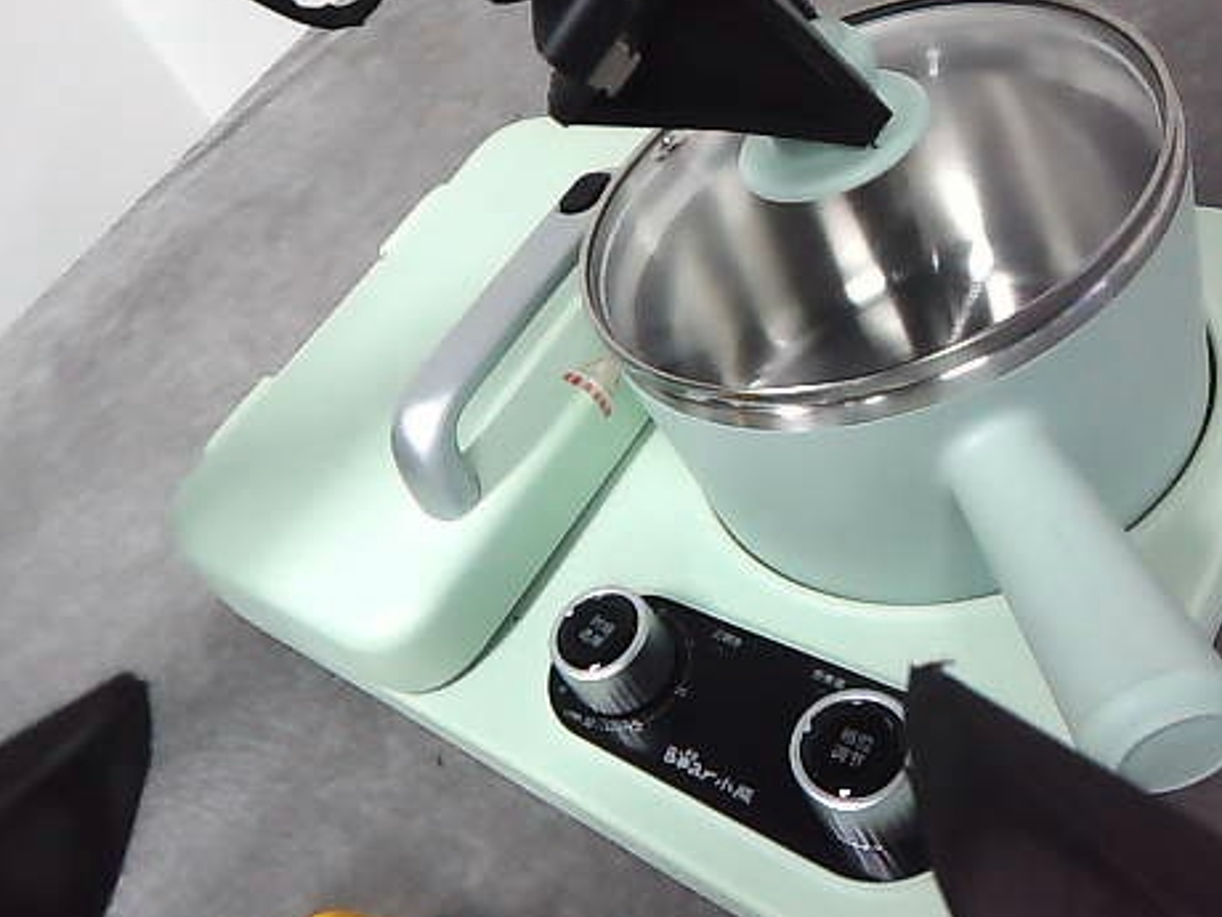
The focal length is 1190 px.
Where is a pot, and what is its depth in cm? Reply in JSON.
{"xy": [925, 378], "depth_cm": 26.8}
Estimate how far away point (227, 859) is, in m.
0.46
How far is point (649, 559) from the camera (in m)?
0.39
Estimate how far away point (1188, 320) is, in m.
0.30
